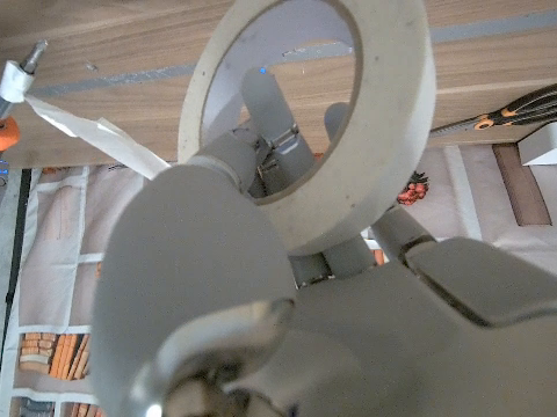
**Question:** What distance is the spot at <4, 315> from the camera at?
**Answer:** 28.8 inches

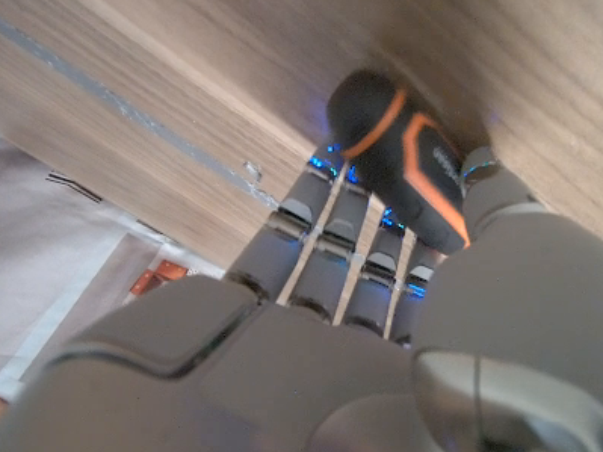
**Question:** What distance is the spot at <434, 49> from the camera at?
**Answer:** 3.6 inches

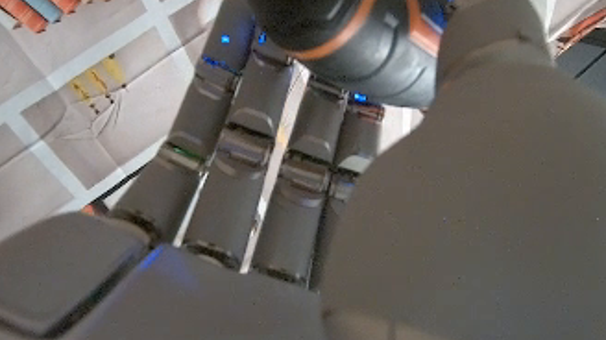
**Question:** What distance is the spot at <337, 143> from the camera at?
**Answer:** 5.2 inches

